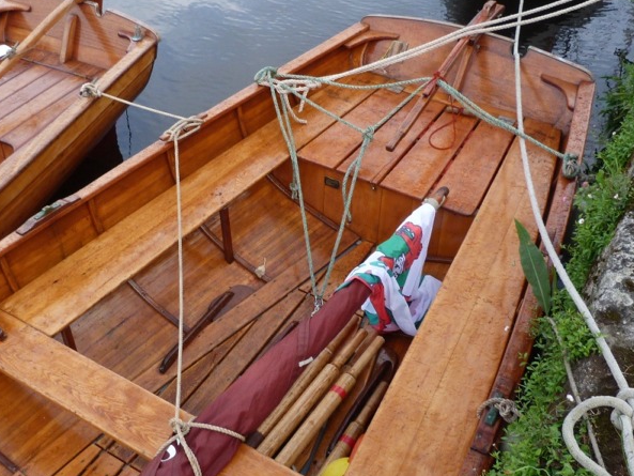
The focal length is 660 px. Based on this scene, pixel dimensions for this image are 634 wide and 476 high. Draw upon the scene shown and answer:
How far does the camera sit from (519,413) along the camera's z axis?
2.45m

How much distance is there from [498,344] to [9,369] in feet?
7.54

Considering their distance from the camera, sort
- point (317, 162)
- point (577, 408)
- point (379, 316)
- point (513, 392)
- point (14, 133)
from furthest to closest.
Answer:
point (14, 133)
point (317, 162)
point (379, 316)
point (513, 392)
point (577, 408)

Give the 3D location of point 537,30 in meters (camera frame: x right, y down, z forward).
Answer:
(3.43, -3.25, 10.89)

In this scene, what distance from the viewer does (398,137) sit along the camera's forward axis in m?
4.83

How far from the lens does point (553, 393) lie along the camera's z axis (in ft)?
7.69

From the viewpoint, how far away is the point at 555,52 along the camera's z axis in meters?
10.0

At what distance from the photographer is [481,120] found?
17.0 feet

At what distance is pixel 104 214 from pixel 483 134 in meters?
2.81

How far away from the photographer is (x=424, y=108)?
5274 mm

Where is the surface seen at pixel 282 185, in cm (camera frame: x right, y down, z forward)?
(-27, -39, 501)

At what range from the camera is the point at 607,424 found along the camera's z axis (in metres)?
2.05

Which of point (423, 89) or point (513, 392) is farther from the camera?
point (423, 89)

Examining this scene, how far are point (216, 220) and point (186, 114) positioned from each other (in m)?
4.68

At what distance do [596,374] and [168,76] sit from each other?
8.89m

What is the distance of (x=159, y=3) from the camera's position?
473 inches

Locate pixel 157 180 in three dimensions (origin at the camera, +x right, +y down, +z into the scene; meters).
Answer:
(-1.03, -0.37, 4.19)

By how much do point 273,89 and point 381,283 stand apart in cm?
183

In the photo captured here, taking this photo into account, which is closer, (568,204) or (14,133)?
(568,204)

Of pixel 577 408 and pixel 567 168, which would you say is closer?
pixel 577 408

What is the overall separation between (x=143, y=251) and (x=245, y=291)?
85cm

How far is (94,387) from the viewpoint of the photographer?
2.91m

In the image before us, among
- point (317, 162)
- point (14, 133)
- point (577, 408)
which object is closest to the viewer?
point (577, 408)
